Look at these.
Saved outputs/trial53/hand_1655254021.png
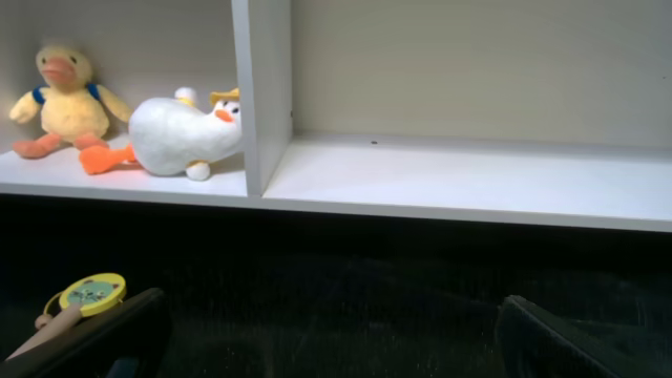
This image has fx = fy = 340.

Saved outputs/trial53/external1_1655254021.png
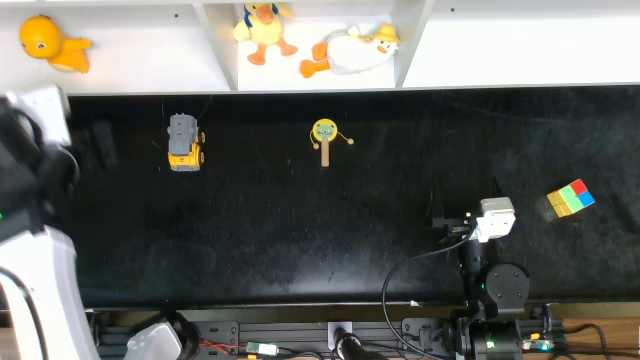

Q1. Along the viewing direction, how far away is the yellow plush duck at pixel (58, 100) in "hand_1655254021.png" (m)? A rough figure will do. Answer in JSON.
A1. {"result_m": 0.37}

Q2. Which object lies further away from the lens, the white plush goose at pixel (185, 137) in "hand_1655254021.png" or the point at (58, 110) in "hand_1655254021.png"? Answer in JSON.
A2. {"result": "point at (58, 110) in \"hand_1655254021.png\""}

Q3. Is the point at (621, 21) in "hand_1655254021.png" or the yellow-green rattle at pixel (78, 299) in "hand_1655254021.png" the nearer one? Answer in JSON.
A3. {"result": "yellow-green rattle at pixel (78, 299) in \"hand_1655254021.png\""}

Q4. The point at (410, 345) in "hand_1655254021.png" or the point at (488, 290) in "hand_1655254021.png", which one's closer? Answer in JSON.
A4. {"result": "point at (410, 345) in \"hand_1655254021.png\""}

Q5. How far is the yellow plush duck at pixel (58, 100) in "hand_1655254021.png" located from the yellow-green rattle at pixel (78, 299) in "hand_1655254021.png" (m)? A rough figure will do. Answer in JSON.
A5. {"result_m": 0.22}

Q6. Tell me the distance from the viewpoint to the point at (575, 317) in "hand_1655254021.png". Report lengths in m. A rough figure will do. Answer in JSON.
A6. {"result_m": 0.31}

